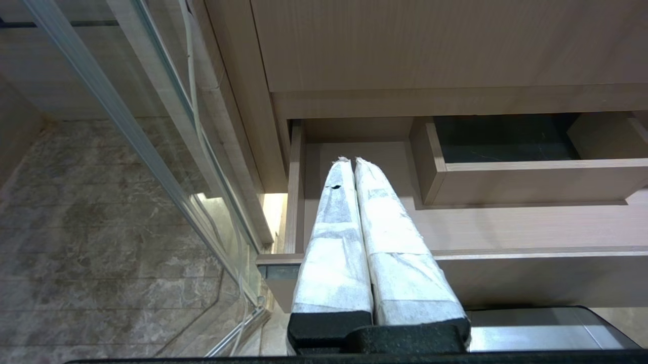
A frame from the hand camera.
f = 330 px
### Estimate depth: the spot at pixel 144,47. Answer in a sentence.
Measured from the camera, the spot at pixel 144,47 is 339mm away.

### How long would a straight line from the spot at pixel 489,129 to the spot at pixel 564,125 be? Reply in plain English.
Straight-line distance, the spot at pixel 489,129 to the spot at pixel 564,125: 182mm.

### Estimate how far from the lens the spot at pixel 115,186 is. Answer in a sentence.
The spot at pixel 115,186 appears at a camera distance of 1022mm.

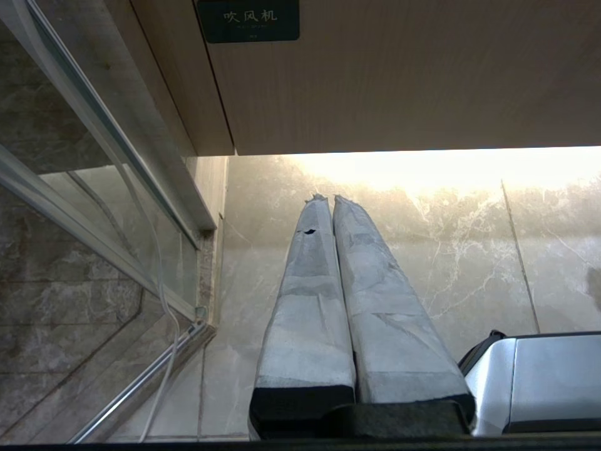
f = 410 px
### Estimate depth: the spot at pixel 579,378. Answer in a sentence.
Measured from the camera, the spot at pixel 579,378 is 453mm away.

### How long would a straight line from the spot at pixel 1,65 to the spot at pixel 261,197 be? Reply in plain English.
Straight-line distance, the spot at pixel 1,65 to the spot at pixel 261,197: 591mm.

### Estimate how far from the lens the spot at pixel 581,217 is. Answer in a sentence.
The spot at pixel 581,217 appears at a camera distance of 811mm.

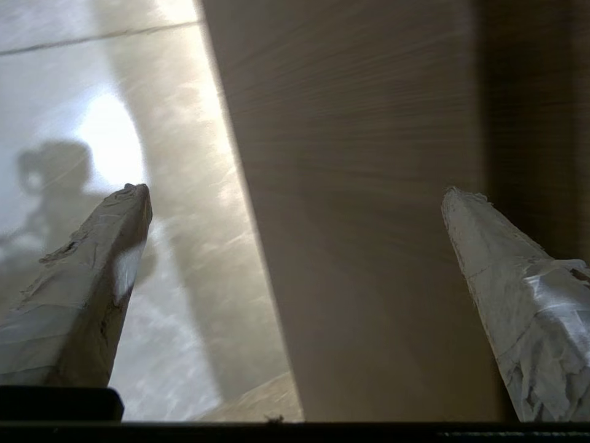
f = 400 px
### Estimate depth: the spot at pixel 260,94. Answer in a sentence.
Measured from the camera, the spot at pixel 260,94 is 267mm away.

### How long would a straight line from the spot at pixel 260,94 to the spot at pixel 378,69 be? Reply in plain English.
Straight-line distance, the spot at pixel 260,94 to the spot at pixel 378,69: 114mm.

### Estimate how far from the lens the spot at pixel 420,195 is. Answer in a sentence.
The spot at pixel 420,195 appears at a camera distance of 164mm.

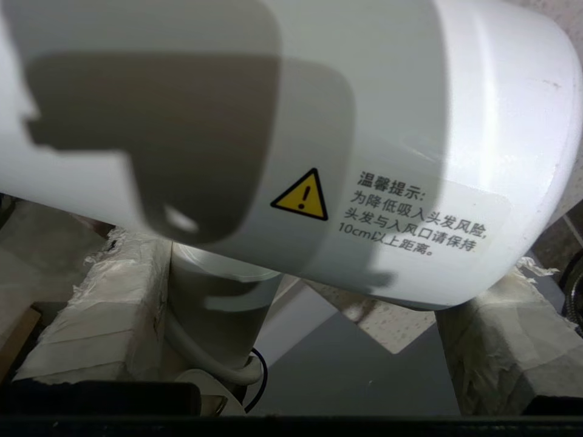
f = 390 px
### Estimate depth: the spot at pixel 39,294. Answer in a sentence.
Measured from the camera, the spot at pixel 39,294 is 1114mm away.

### How long would a straight line from the spot at pixel 8,215 to the spot at pixel 25,264 be? Reply in plain English.
Straight-line distance, the spot at pixel 8,215 to the spot at pixel 25,264: 157mm.

### Estimate how far from the lens the spot at pixel 25,264 is. Answer in a sentence.
The spot at pixel 25,264 appears at a camera distance of 1069mm.

